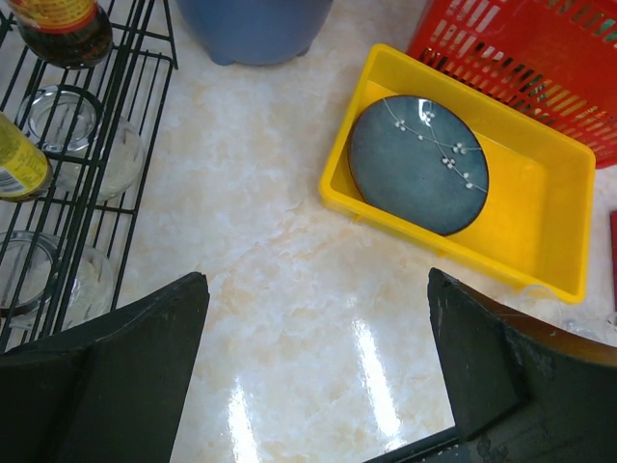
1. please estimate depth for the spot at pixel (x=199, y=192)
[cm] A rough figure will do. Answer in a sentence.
Seen from the camera, the spot at pixel (x=199, y=192) lies at a depth of 46 cm.
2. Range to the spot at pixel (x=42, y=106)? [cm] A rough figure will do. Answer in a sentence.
The scene depth at the spot at pixel (x=42, y=106) is 31 cm.
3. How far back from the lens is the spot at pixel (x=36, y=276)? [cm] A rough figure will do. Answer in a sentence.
In this image, the depth of the spot at pixel (x=36, y=276) is roughly 28 cm.
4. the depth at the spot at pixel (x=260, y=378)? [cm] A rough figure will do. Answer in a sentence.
In this image, the depth of the spot at pixel (x=260, y=378) is roughly 42 cm.
